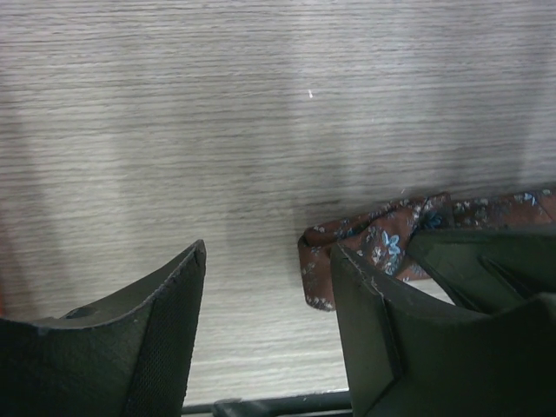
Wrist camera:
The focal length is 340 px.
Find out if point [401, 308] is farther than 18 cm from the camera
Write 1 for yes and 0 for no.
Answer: 0
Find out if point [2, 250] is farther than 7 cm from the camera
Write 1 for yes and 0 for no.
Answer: 1
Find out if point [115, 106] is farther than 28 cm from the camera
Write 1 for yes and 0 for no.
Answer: 0
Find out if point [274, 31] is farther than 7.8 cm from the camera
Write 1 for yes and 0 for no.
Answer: 1
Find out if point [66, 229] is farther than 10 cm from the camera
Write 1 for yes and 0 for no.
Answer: 1
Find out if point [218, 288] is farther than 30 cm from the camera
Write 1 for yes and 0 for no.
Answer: 0
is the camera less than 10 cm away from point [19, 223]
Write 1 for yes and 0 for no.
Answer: 0
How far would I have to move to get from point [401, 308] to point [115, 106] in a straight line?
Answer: about 14.8 cm
